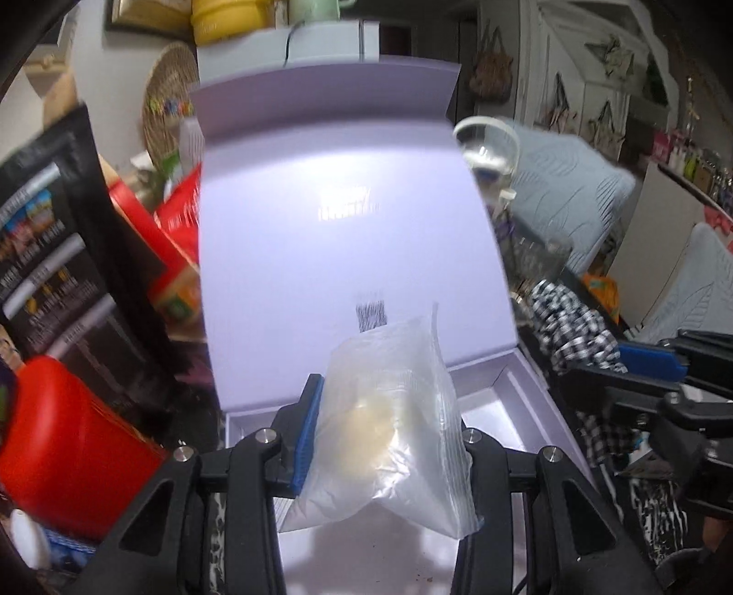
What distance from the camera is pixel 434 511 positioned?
0.171ft

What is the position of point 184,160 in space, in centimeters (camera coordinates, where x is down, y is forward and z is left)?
(-20.4, 28.7, 24.7)

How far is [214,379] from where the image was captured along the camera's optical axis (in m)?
0.163

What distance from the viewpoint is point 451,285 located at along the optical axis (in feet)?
0.632

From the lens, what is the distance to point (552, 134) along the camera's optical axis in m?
0.445

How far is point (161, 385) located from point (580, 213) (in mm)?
635

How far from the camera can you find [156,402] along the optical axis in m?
0.185

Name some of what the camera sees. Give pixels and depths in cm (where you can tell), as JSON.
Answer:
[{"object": "black snack pouch", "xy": [60, 256]}, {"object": "clear zip bag", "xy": [390, 430]}, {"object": "red container", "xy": [64, 449]}, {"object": "open lilac box", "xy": [486, 403], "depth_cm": 22.1}, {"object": "box lid", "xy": [348, 229], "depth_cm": 18.7}]

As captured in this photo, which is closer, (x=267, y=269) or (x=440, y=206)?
(x=267, y=269)

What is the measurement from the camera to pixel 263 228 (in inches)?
7.03

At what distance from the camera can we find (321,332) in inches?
6.94

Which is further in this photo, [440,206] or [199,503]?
[440,206]

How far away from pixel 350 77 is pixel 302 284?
0.172 metres

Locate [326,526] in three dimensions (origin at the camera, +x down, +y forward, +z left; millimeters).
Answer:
(154, 154, 27)

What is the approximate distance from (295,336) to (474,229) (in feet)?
0.504

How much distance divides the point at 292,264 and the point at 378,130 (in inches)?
5.35

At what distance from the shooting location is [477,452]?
0.067 m
